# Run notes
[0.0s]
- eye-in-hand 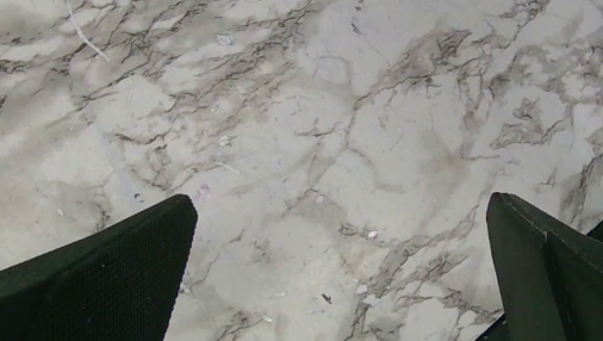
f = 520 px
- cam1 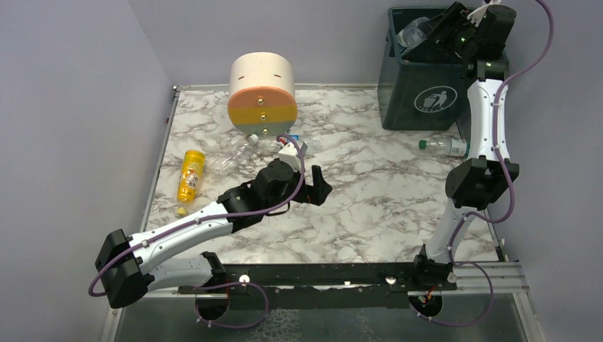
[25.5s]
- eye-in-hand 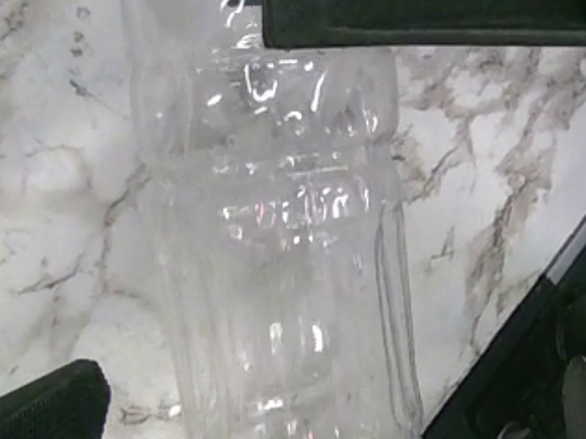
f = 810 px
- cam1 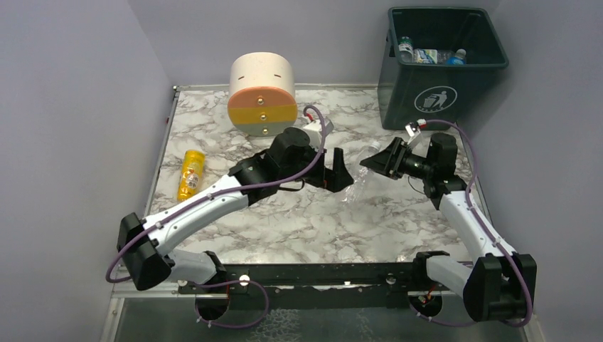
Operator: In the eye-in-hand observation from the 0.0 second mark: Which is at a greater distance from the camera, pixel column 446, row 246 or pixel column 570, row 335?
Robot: pixel column 446, row 246
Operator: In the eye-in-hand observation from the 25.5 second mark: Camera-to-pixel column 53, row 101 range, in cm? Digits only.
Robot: 37
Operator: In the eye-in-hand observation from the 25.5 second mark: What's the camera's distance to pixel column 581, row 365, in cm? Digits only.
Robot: 14
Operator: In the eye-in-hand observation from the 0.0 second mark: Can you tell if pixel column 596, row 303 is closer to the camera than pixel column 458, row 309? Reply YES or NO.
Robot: YES.
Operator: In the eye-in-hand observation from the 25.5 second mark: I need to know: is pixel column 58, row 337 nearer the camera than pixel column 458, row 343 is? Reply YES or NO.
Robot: YES.
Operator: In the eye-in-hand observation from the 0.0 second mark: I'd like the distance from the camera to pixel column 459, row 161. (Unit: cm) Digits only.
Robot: 40
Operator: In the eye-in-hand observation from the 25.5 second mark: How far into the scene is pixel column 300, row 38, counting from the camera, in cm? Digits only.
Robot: 17
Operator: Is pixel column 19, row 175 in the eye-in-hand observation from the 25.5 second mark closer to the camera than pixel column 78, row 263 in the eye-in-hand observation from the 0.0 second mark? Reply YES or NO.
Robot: NO.
